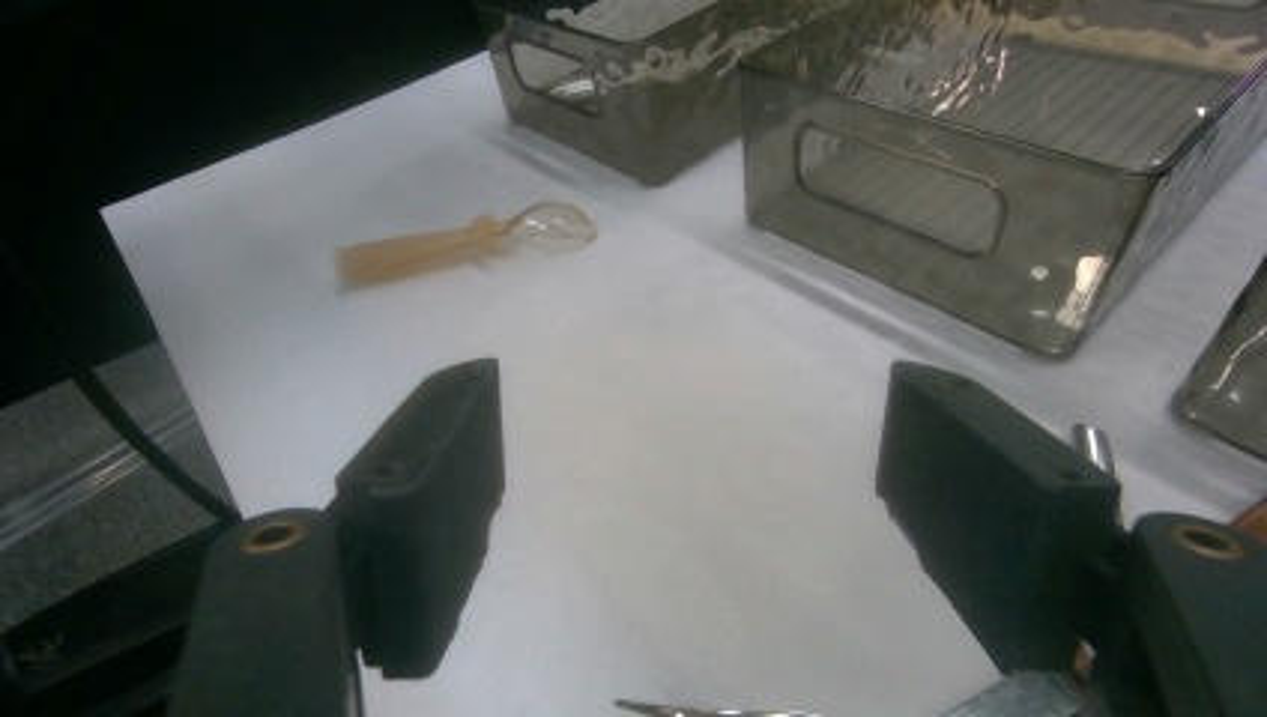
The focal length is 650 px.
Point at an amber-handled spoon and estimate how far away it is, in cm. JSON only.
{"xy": [551, 228], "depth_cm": 33.5}
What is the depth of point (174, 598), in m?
0.358
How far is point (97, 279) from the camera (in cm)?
112.9
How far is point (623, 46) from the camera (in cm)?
29.5
